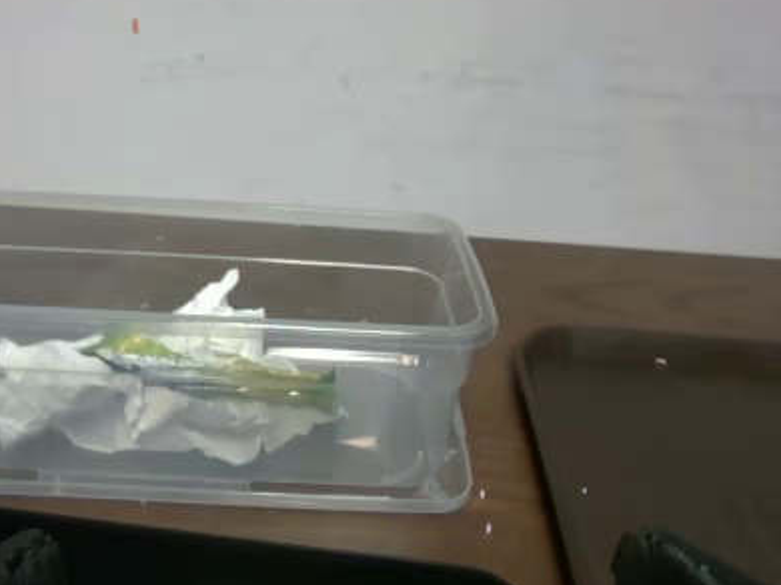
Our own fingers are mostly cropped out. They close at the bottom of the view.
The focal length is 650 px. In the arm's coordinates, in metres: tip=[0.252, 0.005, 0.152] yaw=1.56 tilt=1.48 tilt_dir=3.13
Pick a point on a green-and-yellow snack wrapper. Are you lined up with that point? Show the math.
Green-and-yellow snack wrapper: pixel (223, 373)
Spot straight below the gripper: below the image
Offset right in the image ≈ -0.043 m
Offset up in the image ≈ 0.169 m
Image right, in the arm's axes = (cos(yaw), sin(yaw)) = (cos(1.56), sin(1.56)) = (0.011, 1.000)
Image up, in the arm's axes = (-sin(yaw), cos(yaw)) = (-1.000, 0.011)
Move = offset right * image right + offset up * image up = -0.043 * (0.011, 1.000) + 0.169 * (-1.000, 0.011) = (-0.169, -0.041) m
New position = tip + move = (0.252, 0.005) + (-0.169, -0.041) = (0.083, -0.036) m
Length of the move = sqrt((-0.169)^2 + (-0.041)^2) = 0.174 m
Lined up (within 0.02 m)? 0.174 >= 0.02, so no
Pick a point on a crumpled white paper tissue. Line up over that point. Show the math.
Crumpled white paper tissue: pixel (75, 399)
Spot straight below the gripper: below the image
Offset right in the image ≈ -0.111 m
Offset up in the image ≈ 0.172 m
Image right, in the arm's axes = (cos(yaw), sin(yaw)) = (cos(1.56), sin(1.56)) = (0.011, 1.000)
Image up, in the arm's axes = (-sin(yaw), cos(yaw)) = (-1.000, 0.011)
Move = offset right * image right + offset up * image up = -0.111 * (0.011, 1.000) + 0.172 * (-1.000, 0.011) = (-0.173, -0.109) m
New position = tip + move = (0.252, 0.005) + (-0.173, -0.109) = (0.079, -0.104) m
Length of the move = sqrt((-0.173)^2 + (-0.109)^2) = 0.204 m
Lined up to begin with (within 0.02 m)? 0.204 >= 0.02, so no
